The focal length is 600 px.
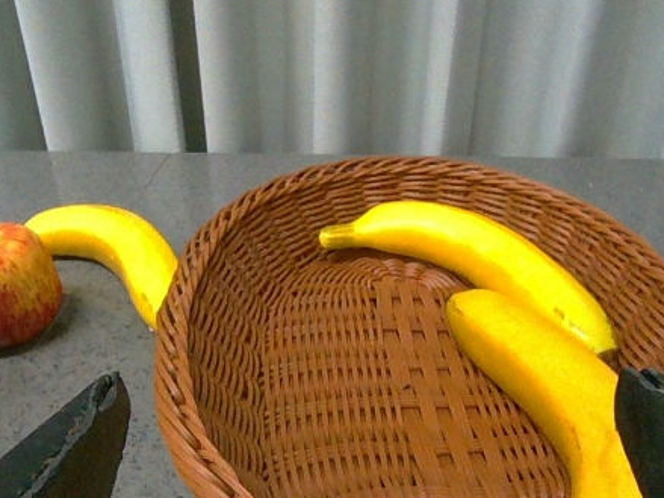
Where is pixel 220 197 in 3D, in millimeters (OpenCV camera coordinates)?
(-102, -47, 543)

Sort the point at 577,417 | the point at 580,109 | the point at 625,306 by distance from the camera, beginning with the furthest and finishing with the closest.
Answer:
the point at 580,109 > the point at 625,306 > the point at 577,417

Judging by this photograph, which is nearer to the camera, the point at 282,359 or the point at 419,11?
the point at 282,359

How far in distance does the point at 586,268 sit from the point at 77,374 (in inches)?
11.89

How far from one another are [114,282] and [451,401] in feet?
0.803

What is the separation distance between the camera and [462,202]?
429 mm

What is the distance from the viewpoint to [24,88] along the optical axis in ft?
2.090

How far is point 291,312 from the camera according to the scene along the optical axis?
37.0cm

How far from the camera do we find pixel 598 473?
231mm

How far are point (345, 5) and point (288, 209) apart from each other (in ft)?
0.893

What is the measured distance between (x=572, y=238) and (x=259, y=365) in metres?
0.208

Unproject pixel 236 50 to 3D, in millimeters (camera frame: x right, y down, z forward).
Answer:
(-97, -201, 607)

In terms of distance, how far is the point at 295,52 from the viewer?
626mm

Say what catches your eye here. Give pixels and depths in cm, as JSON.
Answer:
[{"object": "banana basket", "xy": [350, 397], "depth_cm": 31.0}]

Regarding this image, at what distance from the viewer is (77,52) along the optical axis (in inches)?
24.07

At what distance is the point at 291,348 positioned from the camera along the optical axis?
341mm

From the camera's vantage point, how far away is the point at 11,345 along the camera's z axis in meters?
0.346
